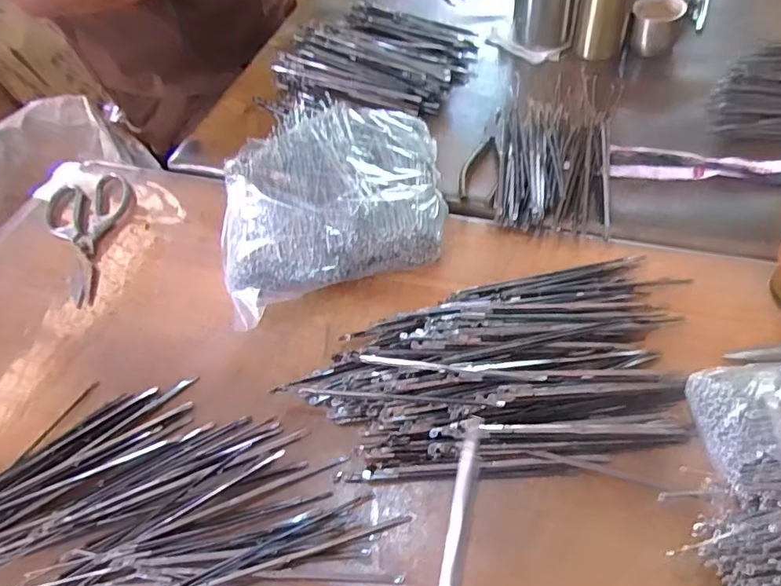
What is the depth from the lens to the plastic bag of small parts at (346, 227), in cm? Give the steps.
Edge pixels: (421, 120), (241, 328)
Real size across the view ≈ 28.6 cm
Size in the image = sqrt((421 - 241)^2 + (328 - 120)^2) = 275 px
Focal length ≈ 490 px
Distance from the camera = focal length * real size / size in the image = 490 * 28.6 / 275 = 51.0 cm
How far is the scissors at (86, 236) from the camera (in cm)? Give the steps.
Edge pixels: (127, 180), (75, 303)
Real size across the view ≈ 15.0 cm
Size in the image = sqrt((127 - 75)^2 + (303 - 180)^2) = 134 px
Distance from the camera = focal length * real size / size in the image = 490 * 15.0 / 134 = 54.9 cm
